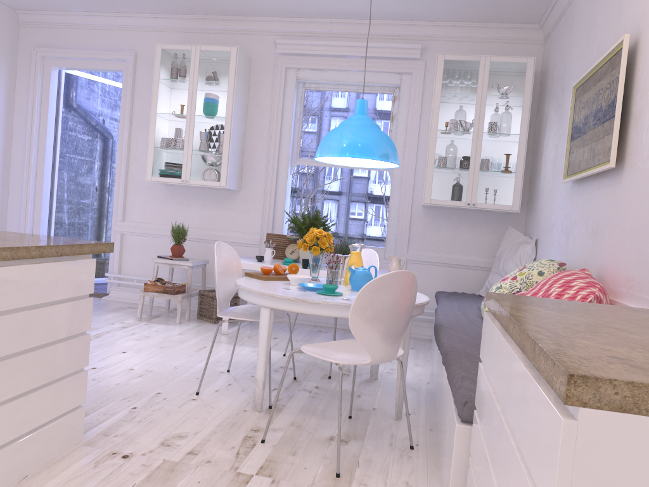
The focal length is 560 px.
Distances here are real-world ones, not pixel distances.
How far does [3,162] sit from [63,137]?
0.67m

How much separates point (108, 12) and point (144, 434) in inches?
187

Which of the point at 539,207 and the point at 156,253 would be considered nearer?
the point at 539,207

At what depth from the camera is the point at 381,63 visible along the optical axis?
5.33 m

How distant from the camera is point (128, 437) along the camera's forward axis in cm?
247

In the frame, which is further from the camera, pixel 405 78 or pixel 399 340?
pixel 405 78

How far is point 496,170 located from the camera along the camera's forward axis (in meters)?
4.80

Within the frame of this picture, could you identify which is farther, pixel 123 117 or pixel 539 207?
pixel 123 117

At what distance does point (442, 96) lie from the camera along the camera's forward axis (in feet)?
15.9

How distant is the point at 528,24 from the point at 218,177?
3.12m

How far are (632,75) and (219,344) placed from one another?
3.21 meters

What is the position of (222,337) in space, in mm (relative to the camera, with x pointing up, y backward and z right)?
(-764, -4561, -831)

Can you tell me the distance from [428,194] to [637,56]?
93.4 inches

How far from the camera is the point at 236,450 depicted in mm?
2428

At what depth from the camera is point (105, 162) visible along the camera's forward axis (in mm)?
6724

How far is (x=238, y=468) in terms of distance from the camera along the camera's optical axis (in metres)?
2.26

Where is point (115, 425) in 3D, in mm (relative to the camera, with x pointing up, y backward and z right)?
(-836, -2578, -961)

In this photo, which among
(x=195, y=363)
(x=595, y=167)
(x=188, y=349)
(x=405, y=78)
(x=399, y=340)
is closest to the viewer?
(x=399, y=340)

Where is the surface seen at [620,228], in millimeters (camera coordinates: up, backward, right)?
(70, -2653, 1399)

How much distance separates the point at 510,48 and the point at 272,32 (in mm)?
2253

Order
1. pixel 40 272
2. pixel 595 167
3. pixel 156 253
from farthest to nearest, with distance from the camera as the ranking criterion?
1. pixel 156 253
2. pixel 595 167
3. pixel 40 272

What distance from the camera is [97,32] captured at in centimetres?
583

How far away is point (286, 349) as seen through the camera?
4132mm
